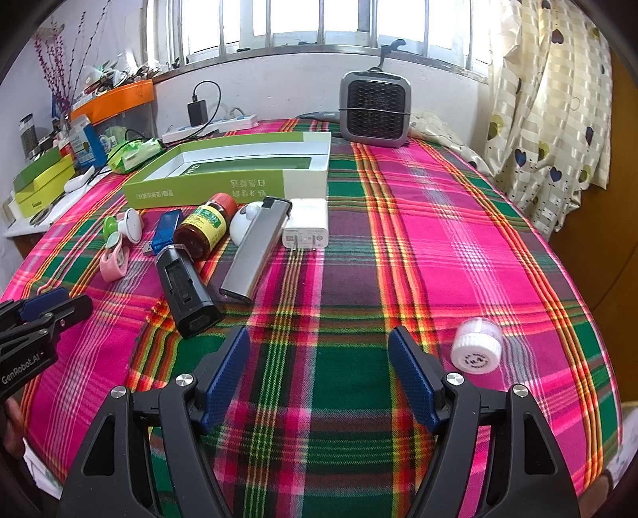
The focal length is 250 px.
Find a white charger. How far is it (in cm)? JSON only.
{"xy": [306, 227], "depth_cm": 16.4}
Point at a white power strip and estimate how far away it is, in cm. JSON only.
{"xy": [244, 121], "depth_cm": 47.9}
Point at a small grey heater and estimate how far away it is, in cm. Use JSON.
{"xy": [375, 99], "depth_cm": 31.3}
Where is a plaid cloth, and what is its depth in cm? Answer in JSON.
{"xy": [319, 434], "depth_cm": 8.8}
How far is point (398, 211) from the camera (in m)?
0.215
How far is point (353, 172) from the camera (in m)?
0.279
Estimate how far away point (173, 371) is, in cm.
10.6
